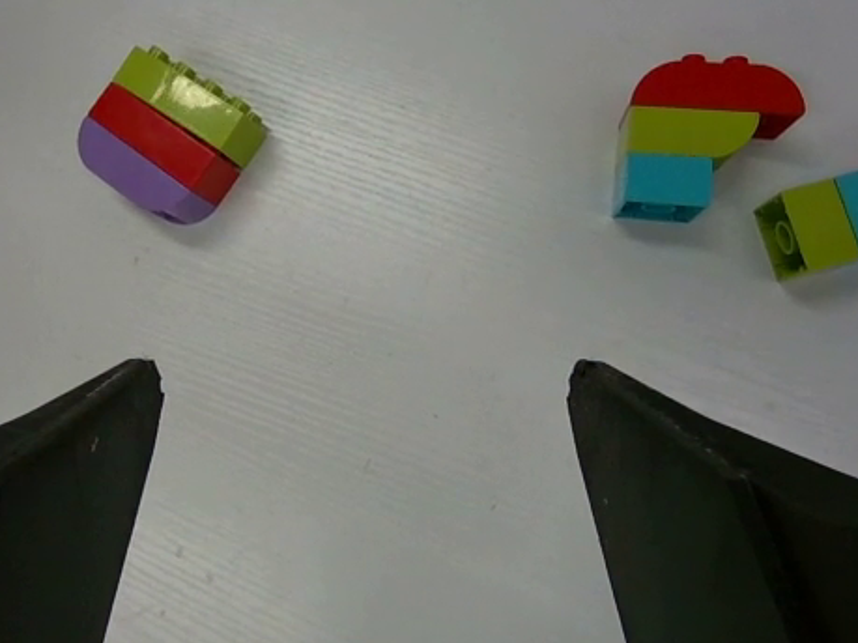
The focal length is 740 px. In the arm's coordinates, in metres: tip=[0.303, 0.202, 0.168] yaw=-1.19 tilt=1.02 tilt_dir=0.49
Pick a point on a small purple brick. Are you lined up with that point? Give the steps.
Small purple brick: pixel (107, 156)
Going straight down, the gripper lands at: (434, 383)
Offset right in the image ≈ -0.137 m
Offset up in the image ≈ 0.098 m
Image right, in the arm's axes = (cos(yaw), sin(yaw)) = (cos(-1.19), sin(-1.19)) = (0.372, -0.928)
Image up, in the arm's axes = (-sin(yaw), cos(yaw)) = (0.928, 0.372)
Move = offset right × image right + offset up × image up = -0.137 × (0.372, -0.928) + 0.098 × (0.928, 0.372) = (0.040, 0.164) m
Target = tip + move = (0.303, 0.202) + (0.040, 0.164) = (0.343, 0.366) m
Length of the move = √(0.040² + 0.164²) = 0.169 m
Lined up (within 0.02 m)? 0.169 ≥ 0.02, so no
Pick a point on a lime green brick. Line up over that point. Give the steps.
Lime green brick: pixel (161, 81)
Going straight down, the gripper lands at: (434, 383)
Offset right in the image ≈ -0.114 m
Offset up in the image ≈ 0.131 m
Image right, in the arm's axes = (cos(yaw), sin(yaw)) = (cos(-1.19), sin(-1.19)) = (0.372, -0.928)
Image up, in the arm's axes = (-sin(yaw), cos(yaw)) = (0.928, 0.372)
Move = offset right × image right + offset up × image up = -0.114 × (0.372, -0.928) + 0.131 × (0.928, 0.372) = (0.079, 0.155) m
Target = tip + move = (0.303, 0.202) + (0.079, 0.155) = (0.382, 0.357) m
Length of the move = √(0.079² + 0.155²) = 0.174 m
Lined up before the move (within 0.02 m)? 0.174 ≥ 0.02, so no
